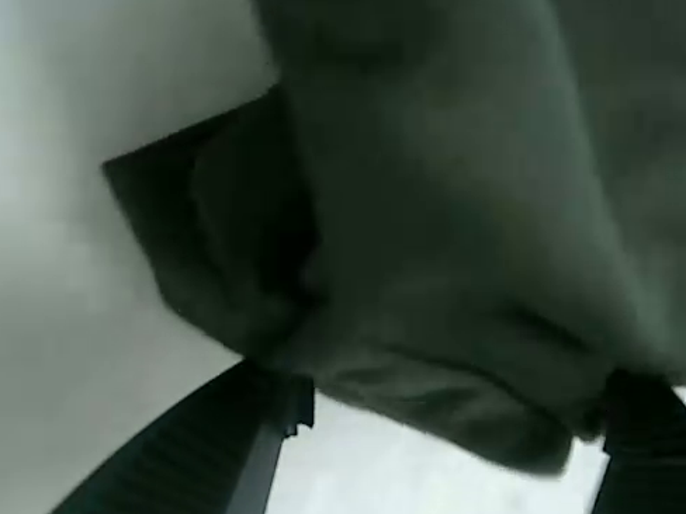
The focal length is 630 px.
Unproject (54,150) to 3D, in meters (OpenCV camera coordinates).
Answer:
(-0.055, -0.020, 0.122)

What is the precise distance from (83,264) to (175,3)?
0.054 meters

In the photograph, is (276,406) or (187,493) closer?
(187,493)

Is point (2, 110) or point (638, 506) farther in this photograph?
point (2, 110)

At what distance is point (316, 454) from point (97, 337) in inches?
2.14

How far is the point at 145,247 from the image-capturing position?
0.127 meters

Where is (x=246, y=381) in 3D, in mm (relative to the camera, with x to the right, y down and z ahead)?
(-17, 22, 114)

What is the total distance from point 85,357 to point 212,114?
5.5 centimetres

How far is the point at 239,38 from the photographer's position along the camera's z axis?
0.420 ft

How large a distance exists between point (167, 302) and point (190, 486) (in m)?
0.049

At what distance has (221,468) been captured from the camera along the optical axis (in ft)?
0.304

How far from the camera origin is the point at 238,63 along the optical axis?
0.422 feet

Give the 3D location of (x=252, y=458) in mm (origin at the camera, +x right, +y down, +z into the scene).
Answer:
(-14, 31, 98)

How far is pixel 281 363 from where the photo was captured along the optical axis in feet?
0.394

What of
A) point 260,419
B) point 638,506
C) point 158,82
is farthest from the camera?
point 158,82

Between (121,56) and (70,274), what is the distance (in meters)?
0.043

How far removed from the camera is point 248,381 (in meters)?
0.114

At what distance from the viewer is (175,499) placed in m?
0.086

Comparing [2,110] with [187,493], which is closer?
[187,493]

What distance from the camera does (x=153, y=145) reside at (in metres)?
0.126

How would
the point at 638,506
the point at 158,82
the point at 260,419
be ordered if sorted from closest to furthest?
1. the point at 638,506
2. the point at 260,419
3. the point at 158,82

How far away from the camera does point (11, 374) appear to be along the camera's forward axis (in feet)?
0.413

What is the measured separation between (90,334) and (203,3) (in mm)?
69
